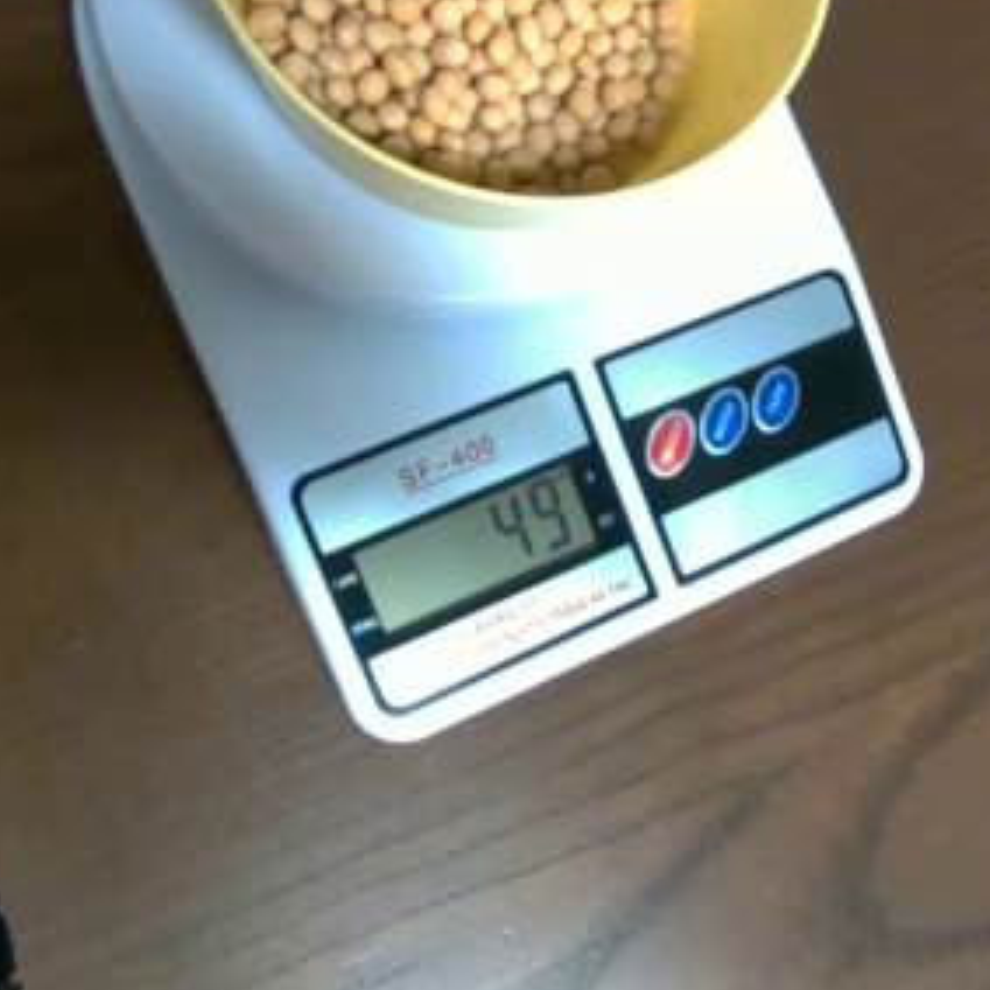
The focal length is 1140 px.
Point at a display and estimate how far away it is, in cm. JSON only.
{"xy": [498, 540], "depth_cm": 25.0}
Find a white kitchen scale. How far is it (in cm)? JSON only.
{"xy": [568, 421], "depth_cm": 25.5}
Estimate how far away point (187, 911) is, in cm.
24.5
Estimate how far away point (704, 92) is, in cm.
23.5
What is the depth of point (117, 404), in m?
0.253
